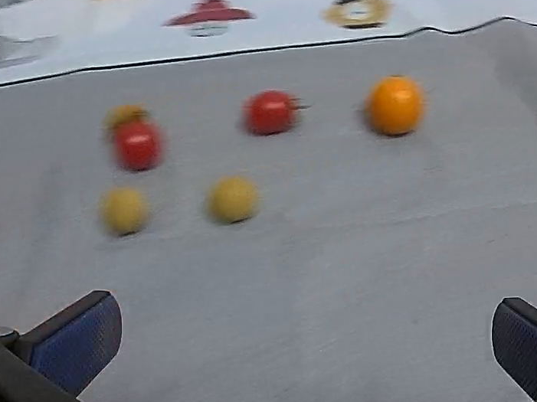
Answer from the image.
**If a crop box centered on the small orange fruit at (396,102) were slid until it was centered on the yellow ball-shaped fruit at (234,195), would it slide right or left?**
Left

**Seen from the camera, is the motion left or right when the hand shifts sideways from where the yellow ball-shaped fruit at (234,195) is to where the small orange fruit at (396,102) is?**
Right

